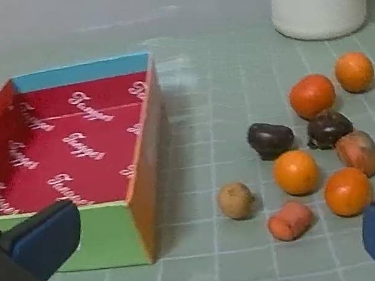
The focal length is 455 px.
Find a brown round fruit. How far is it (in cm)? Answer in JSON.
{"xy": [236, 199], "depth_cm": 29.6}
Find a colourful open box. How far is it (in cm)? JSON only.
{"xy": [53, 153], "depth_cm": 40.9}
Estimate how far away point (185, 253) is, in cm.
28.6
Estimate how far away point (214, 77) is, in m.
0.512
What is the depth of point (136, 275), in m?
0.271
